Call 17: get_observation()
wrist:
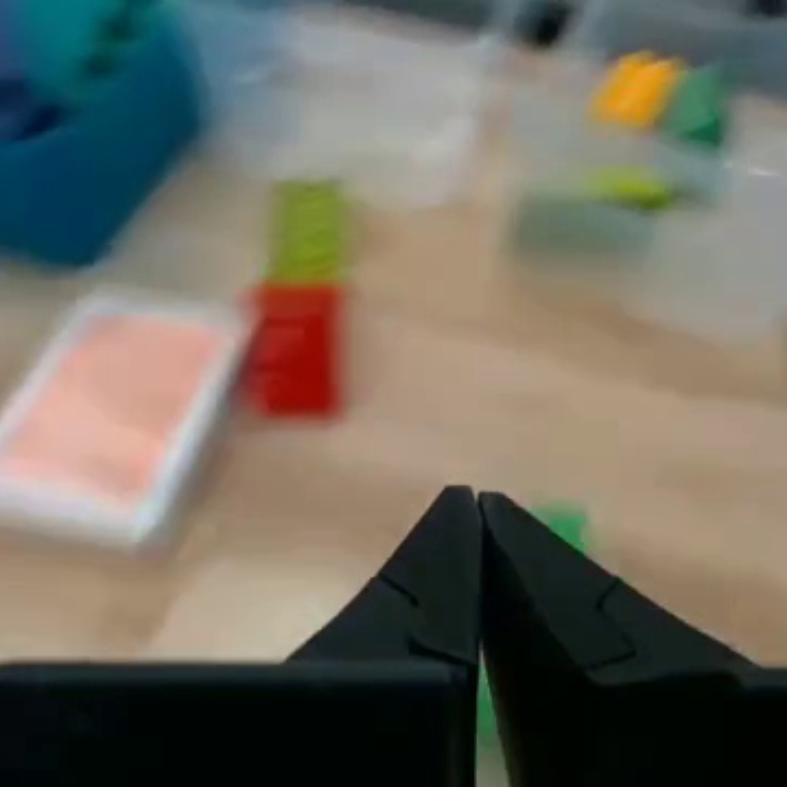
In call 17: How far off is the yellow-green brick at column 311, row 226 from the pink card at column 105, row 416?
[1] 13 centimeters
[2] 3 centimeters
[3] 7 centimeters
1
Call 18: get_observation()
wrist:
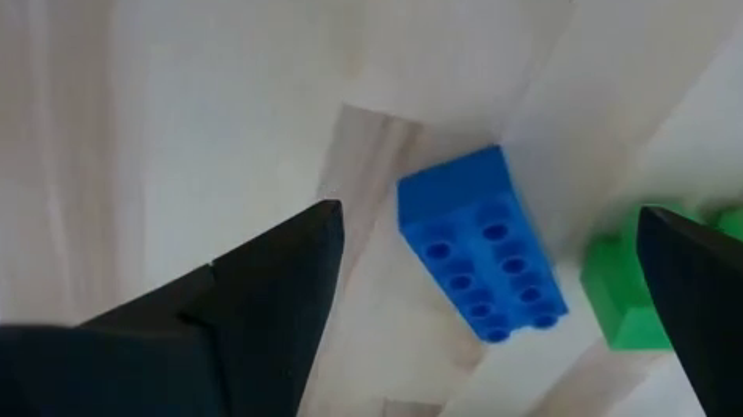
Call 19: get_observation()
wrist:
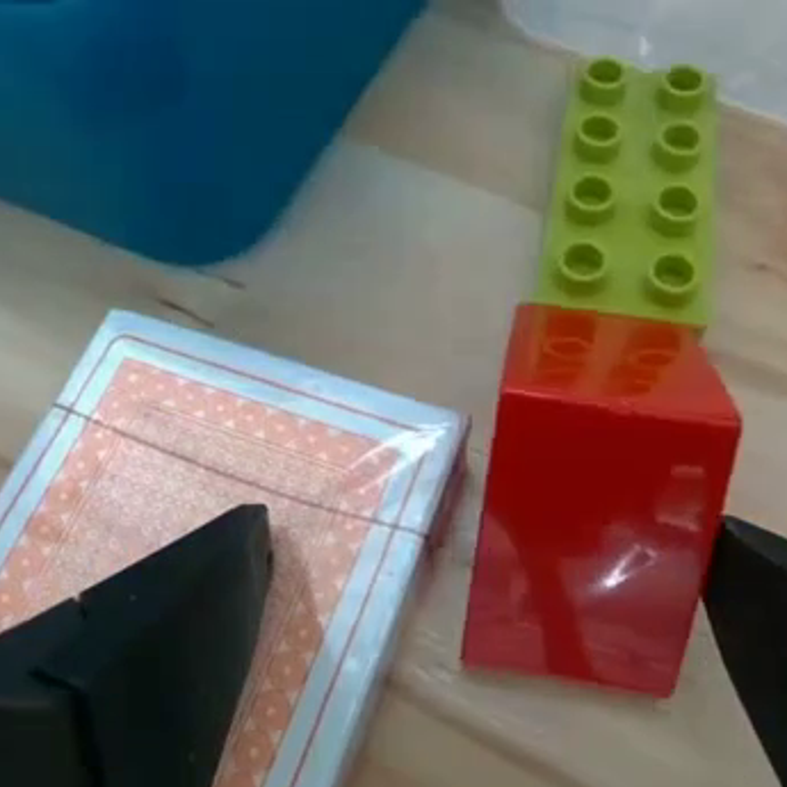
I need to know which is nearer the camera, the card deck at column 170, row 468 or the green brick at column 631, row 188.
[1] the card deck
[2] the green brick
1
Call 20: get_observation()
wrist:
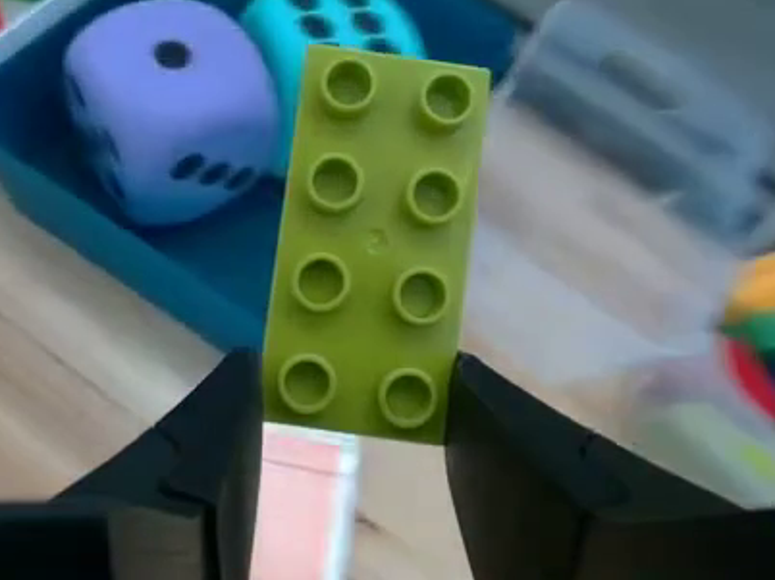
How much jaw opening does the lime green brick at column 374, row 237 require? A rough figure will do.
3 centimeters.
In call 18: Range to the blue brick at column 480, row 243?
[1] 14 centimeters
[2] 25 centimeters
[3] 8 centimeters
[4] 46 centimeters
1
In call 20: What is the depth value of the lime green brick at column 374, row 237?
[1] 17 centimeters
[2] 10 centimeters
2
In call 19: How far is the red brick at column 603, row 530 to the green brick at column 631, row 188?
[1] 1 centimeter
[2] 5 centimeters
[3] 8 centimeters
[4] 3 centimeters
3
